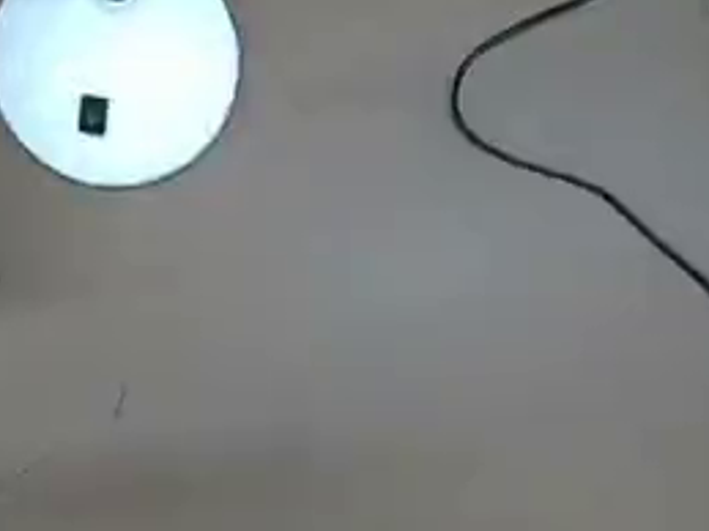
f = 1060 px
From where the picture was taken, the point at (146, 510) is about 60.6 cm away.
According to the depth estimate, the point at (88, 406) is 60.9 cm from the camera.
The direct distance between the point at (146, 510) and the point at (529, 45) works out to 35.0 cm.
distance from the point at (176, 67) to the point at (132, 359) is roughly 16.7 cm
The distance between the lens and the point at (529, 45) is 63.7 cm.
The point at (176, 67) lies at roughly 60.4 cm from the camera.
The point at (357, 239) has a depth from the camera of 62.4 cm.
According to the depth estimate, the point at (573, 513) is 61.7 cm from the camera.
